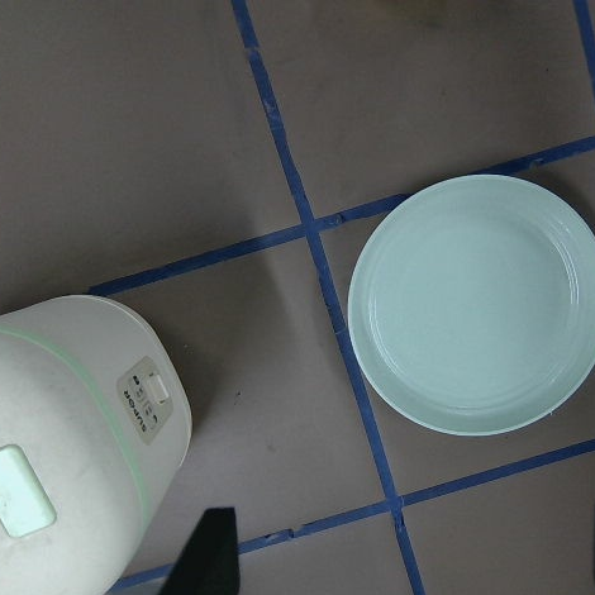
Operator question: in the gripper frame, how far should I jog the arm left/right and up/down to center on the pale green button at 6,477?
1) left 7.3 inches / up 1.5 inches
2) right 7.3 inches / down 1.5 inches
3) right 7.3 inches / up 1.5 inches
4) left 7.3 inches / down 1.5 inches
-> 4)
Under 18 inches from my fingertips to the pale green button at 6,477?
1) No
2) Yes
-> 2)
